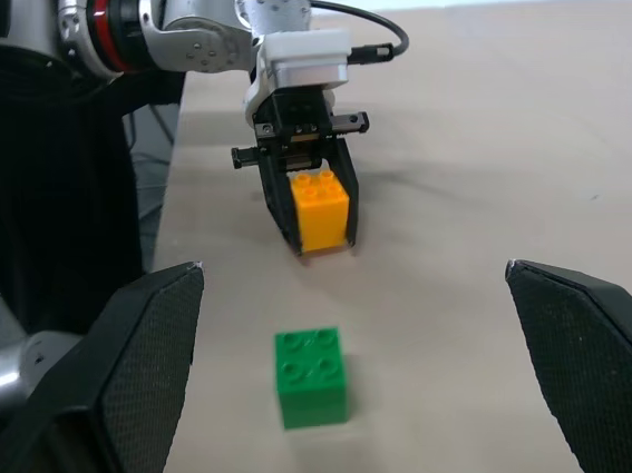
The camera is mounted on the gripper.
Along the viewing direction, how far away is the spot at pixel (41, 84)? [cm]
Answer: Maybe 32.3 centimetres.
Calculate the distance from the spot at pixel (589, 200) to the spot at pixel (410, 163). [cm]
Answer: The distance is about 13.3 centimetres.
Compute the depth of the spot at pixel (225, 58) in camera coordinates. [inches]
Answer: Around 12.5 inches.
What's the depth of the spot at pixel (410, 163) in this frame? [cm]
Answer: Depth: 36.0 centimetres.
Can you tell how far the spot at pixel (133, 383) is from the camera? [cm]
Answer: Estimated at 6.5 centimetres.
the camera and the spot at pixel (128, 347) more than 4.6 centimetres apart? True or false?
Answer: true
